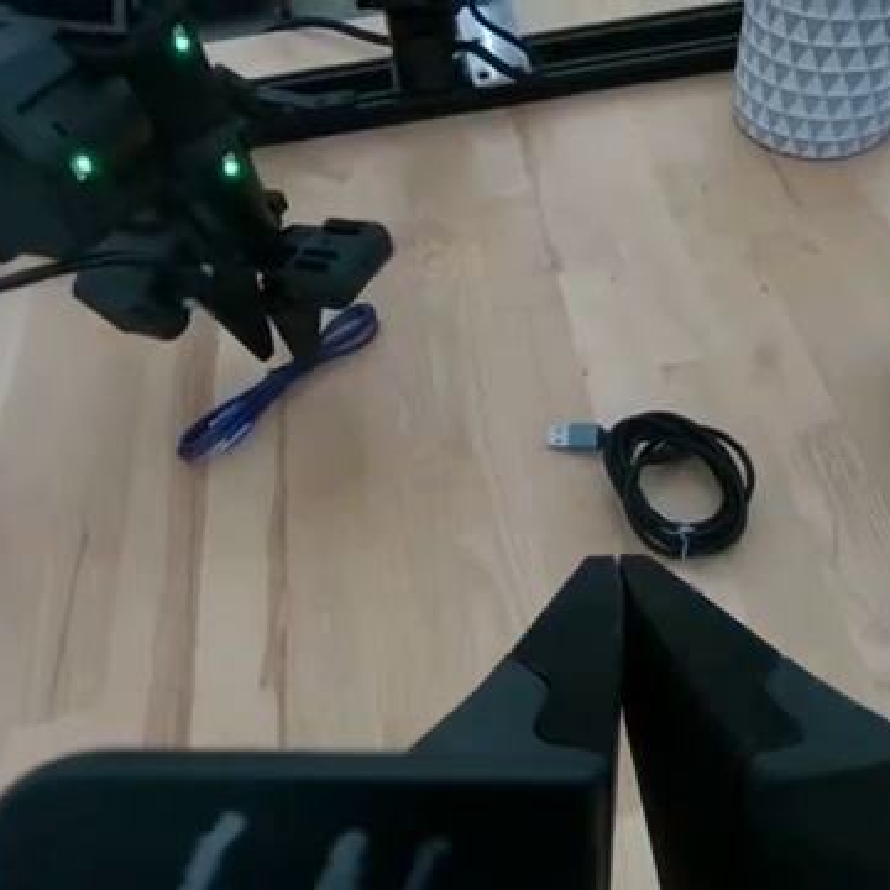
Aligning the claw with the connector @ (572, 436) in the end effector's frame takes 0.012 m to the right and 0.100 m down.
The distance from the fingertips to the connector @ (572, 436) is 0.358 m.
